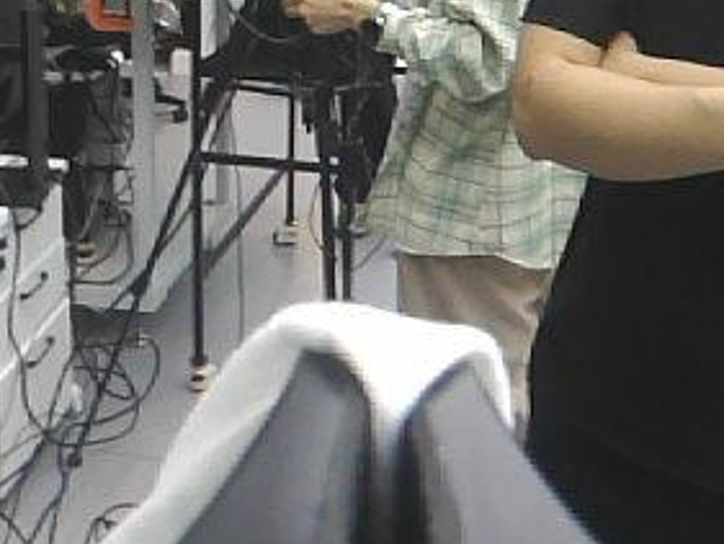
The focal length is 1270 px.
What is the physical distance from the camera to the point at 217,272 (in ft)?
12.122

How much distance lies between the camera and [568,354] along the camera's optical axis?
1.235m

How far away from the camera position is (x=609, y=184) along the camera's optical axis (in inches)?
45.10

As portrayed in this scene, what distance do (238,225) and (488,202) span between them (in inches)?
79.19

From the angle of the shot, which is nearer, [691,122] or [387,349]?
[387,349]

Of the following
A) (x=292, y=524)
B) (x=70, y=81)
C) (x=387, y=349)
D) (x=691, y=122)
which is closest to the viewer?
(x=292, y=524)

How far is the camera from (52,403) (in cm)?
291.5

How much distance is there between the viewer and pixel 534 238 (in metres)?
1.719

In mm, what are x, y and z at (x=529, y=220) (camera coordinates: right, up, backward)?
(225, 69, -1711)

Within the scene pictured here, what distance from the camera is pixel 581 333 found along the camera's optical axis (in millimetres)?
1216

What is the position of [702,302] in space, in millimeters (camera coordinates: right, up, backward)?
(294, -26, -1116)

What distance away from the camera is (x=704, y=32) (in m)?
1.013

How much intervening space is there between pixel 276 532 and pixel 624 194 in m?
1.073

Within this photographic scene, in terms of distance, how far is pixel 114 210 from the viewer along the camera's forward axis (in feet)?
10.866

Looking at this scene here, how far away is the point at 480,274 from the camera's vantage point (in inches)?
69.62

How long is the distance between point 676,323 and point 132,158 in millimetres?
2180

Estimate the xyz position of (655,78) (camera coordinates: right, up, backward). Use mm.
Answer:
(241, 158, -1032)

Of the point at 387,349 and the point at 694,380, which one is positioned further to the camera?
the point at 694,380

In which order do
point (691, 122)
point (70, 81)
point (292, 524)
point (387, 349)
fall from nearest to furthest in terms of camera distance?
point (292, 524), point (387, 349), point (691, 122), point (70, 81)

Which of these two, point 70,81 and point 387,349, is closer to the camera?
point 387,349

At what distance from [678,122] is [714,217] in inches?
5.59
